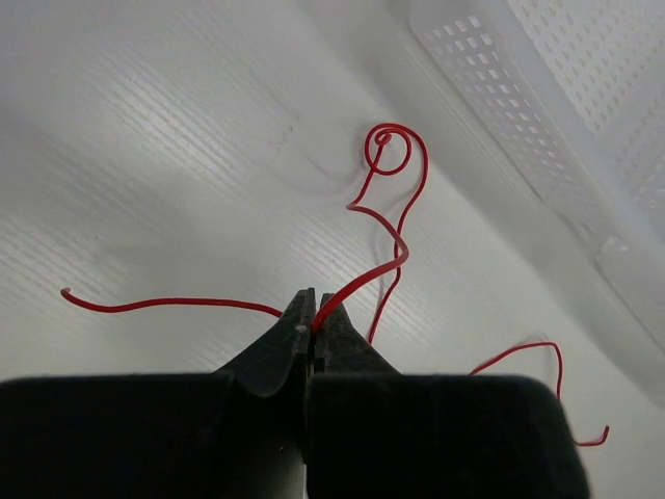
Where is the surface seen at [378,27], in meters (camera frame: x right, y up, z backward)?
(0.027, 0.140, -0.249)

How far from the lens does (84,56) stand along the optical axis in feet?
0.646

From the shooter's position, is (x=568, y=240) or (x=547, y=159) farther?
(x=568, y=240)

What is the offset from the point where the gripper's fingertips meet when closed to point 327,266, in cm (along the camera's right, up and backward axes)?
(0.1, 0.9, -11.3)

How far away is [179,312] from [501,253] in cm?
23.5

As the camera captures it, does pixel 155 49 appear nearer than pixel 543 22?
Yes

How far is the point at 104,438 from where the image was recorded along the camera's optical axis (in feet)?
0.103

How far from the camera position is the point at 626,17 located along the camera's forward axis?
31.6 cm

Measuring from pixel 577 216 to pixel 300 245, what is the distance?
0.676 feet

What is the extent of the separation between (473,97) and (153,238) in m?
0.214

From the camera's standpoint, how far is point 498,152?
0.296 metres

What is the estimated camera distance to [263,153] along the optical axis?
236 millimetres

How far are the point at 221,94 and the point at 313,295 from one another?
14.3 centimetres

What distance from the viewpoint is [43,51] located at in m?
0.191

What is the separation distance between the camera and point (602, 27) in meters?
0.309

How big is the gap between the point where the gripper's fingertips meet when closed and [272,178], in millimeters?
114

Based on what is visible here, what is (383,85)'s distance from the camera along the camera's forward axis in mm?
256

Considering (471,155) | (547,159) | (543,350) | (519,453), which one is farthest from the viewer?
(543,350)

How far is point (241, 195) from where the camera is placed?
0.772 ft

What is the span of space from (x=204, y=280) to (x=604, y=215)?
0.221 metres

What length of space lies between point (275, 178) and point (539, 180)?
0.624 feet

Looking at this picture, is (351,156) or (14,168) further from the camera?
(351,156)

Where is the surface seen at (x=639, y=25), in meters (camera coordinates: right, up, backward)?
(0.243, 0.183, -0.322)

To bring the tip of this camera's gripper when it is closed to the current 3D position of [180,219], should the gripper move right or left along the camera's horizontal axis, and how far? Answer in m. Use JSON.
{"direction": "left", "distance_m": 0.080}

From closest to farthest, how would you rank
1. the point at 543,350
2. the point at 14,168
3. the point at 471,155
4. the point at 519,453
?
the point at 519,453
the point at 14,168
the point at 471,155
the point at 543,350

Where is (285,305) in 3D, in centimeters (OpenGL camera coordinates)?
(-3.2, -3.1, -25.6)

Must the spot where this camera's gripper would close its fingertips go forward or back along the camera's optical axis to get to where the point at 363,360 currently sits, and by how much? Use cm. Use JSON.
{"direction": "back", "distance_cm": 6.5}
